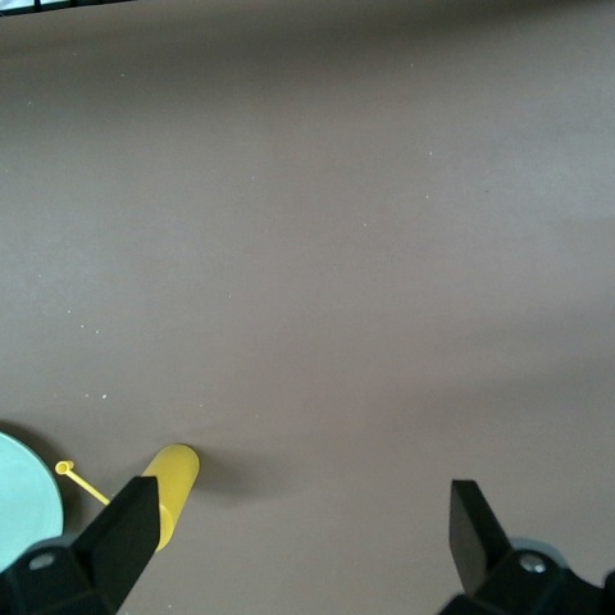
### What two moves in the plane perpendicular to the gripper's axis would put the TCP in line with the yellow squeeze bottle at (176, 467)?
left 147 mm / down 127 mm

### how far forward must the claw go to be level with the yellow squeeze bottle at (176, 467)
301 mm

